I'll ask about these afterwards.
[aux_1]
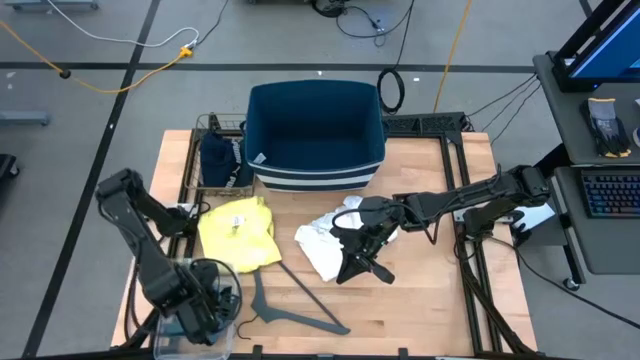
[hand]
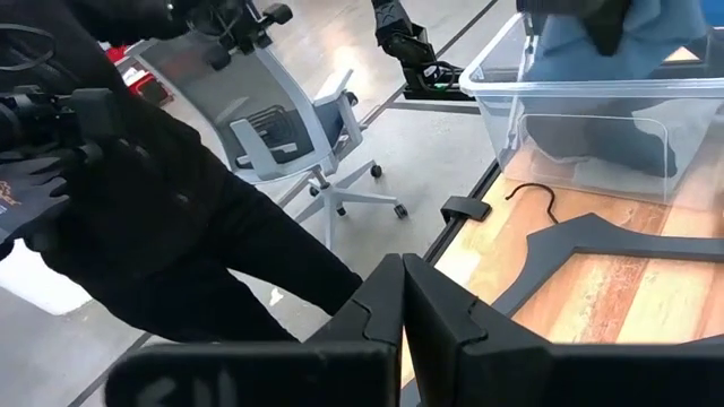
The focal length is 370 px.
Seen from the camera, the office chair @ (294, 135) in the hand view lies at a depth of 1336 mm.
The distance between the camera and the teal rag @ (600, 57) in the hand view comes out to 337 mm.
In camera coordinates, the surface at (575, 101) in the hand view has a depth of 331 mm.
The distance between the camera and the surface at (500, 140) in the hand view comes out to 437 mm.
